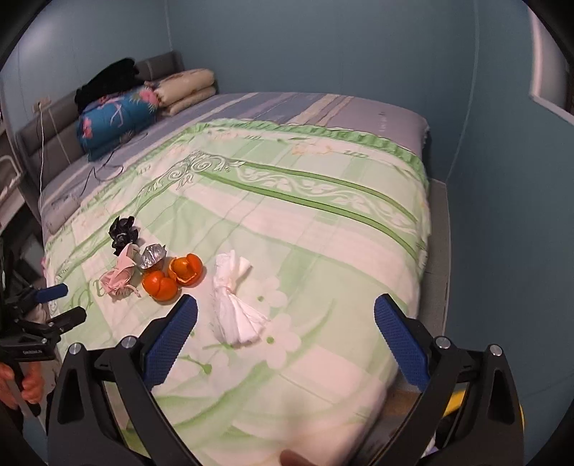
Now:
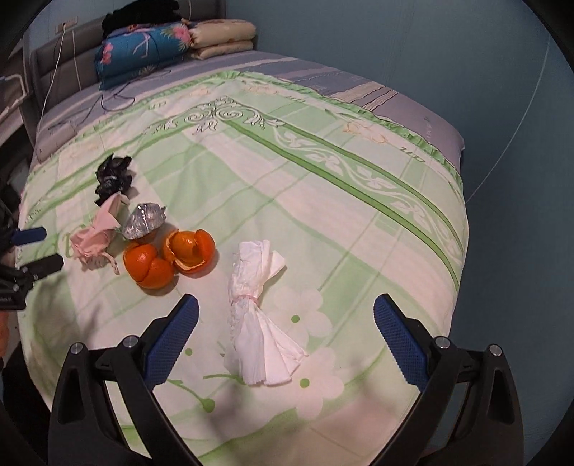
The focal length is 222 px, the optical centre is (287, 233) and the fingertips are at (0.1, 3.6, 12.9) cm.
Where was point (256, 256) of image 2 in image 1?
[226, 261]
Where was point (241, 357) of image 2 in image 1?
[222, 326]
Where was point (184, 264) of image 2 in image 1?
[183, 279]
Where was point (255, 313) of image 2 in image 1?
[228, 295]
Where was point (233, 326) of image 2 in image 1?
[215, 307]
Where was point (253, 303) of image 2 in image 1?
[227, 290]
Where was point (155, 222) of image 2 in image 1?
[160, 255]
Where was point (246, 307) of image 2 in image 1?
[222, 292]
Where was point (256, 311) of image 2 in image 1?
[229, 294]
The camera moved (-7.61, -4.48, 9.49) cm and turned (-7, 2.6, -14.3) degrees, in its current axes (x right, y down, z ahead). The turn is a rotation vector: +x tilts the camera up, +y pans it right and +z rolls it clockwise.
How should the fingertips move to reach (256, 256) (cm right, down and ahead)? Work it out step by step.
Same point in image 1: (226, 261)
Lens distortion: too large to triangulate
Depth ≈ 21.9 cm
Right of the camera = (x - centre x) · depth / focal length = (256 - 287) · 21.9 / 222 = -3.1 cm
Down from the camera = (y - centre y) · depth / focal length = (256 - 233) · 21.9 / 222 = 2.3 cm
From the fingertips = (right, down, depth) - fingertips = (-3.1, 2.3, 21.9) - (0.1, 3.6, 12.9) = (-3.2, -1.3, 9.0) cm
Would the fingertips close on that exact spot? no
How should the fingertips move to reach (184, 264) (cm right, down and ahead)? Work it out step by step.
Same point in image 1: (183, 279)
Lens distortion: small
Corrected for the turn = (183, 279) rotated by (7, -2.6, 14.3) degrees = (167, 224)
Shift in y = 224 - 264 = -40 px
Pixels from centre = 224 - 233 = -9 px
Depth = (focal length · move down - pixels from centre · move ahead) / shift = (222 · (-4.48) - (-9) · 9.49) / (-40) = (-994.56 - (-85.41)) / (-40) = -909.15 / (-40) = 22.7 cm
Right of the camera ≈ -11.4 cm
Down from the camera ≈ 3.5 cm
From the fingertips = (right, down, depth) - fingertips = (-11.4, 3.5, 22.7) - (0.1, 3.6, 12.9) = (-11.5, -0.1, 9.8) cm
Would the fingertips close on that exact spot? no
